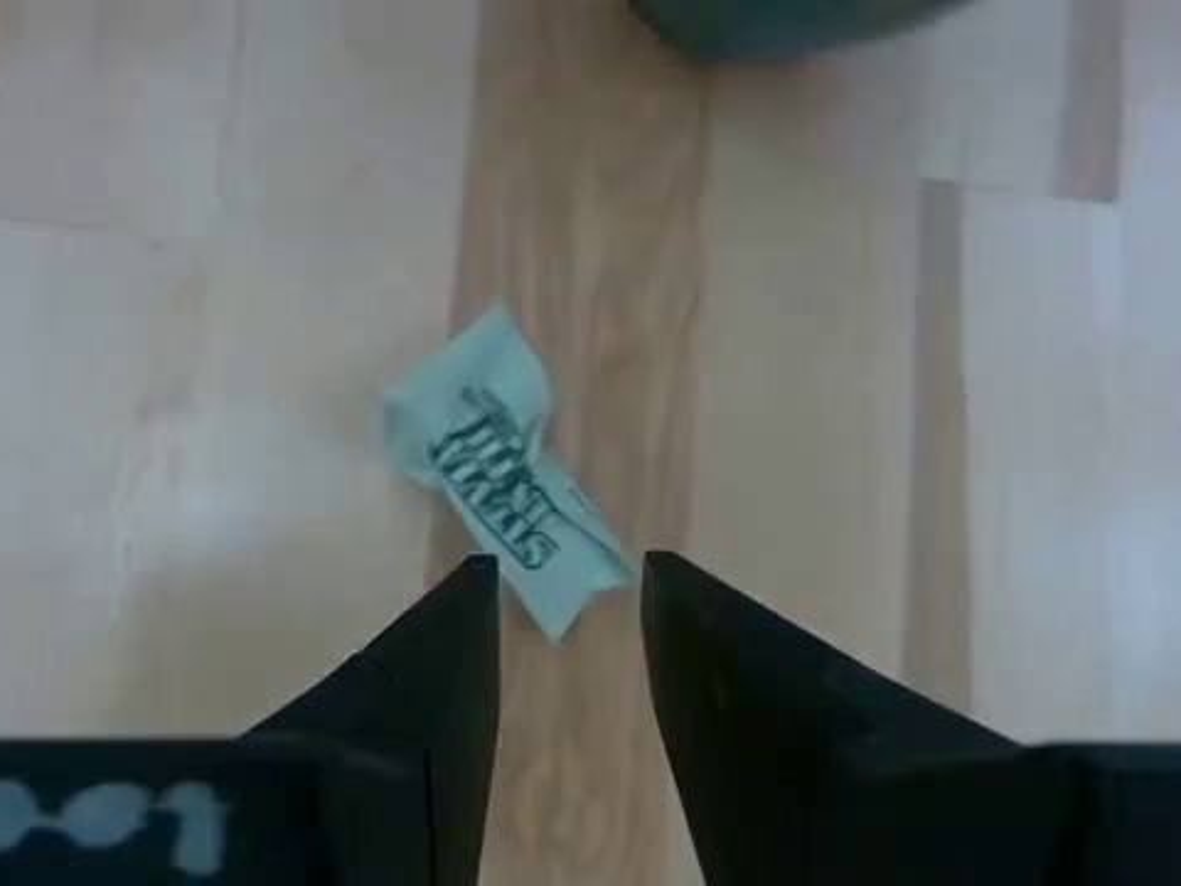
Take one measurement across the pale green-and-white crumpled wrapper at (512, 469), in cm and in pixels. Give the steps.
True size ≈ 5.0 cm
Edges: (428, 359), (602, 588)
Size in pixels = sqrt((602 - 428)^2 + (588 - 359)^2) = 288 px
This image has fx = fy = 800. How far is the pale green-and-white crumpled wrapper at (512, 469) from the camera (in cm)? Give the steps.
Depth = focal length * true size / size in pixels = 800 * 5.0 / 288 = 13.9 cm
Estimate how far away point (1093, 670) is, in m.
0.149
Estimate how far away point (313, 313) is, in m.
0.138
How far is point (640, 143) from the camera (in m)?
0.147
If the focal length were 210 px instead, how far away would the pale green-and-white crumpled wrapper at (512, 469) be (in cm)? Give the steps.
Depth = focal length * true size / size in pixels = 210 * 5.0 / 288 = 3.6 cm
